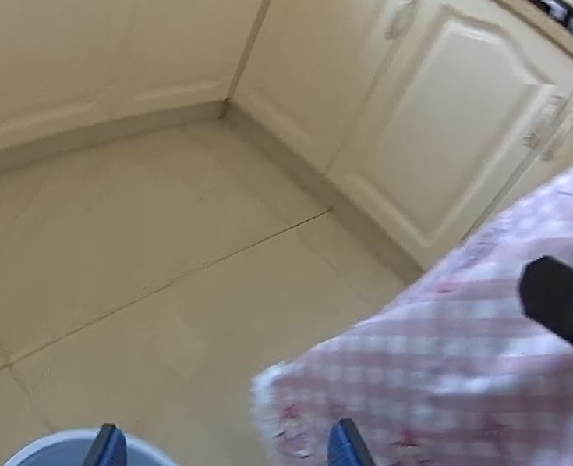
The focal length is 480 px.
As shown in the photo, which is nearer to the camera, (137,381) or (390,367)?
(390,367)

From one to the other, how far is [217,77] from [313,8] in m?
0.357

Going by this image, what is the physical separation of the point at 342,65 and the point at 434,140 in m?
0.308

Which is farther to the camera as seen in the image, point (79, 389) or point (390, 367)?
point (79, 389)

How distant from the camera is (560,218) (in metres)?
0.271

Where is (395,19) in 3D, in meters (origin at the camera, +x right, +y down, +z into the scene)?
(0.272, -0.521, 1.066)

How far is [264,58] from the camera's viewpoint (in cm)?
134.8

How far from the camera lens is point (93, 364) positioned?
0.779 meters

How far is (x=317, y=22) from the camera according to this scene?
47.37 inches

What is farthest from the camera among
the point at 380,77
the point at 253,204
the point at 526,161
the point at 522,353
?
the point at 253,204

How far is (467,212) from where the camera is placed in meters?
1.114

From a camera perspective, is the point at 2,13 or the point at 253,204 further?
the point at 253,204

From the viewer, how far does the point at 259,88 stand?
139.8cm

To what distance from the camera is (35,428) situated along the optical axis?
0.651 meters

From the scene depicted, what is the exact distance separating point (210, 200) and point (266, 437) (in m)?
0.822

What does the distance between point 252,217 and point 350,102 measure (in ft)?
1.305

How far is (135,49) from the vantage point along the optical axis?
1061 mm

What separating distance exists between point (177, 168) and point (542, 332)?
3.709 ft

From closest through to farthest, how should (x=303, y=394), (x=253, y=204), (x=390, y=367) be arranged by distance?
(x=390, y=367) < (x=303, y=394) < (x=253, y=204)

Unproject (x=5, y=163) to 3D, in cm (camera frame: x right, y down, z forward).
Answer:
(-64.7, -18.7, 98.8)

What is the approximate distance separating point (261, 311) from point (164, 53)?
688mm

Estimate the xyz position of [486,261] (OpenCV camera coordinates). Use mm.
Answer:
(133, 14, 301)

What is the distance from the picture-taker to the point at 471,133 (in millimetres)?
1045
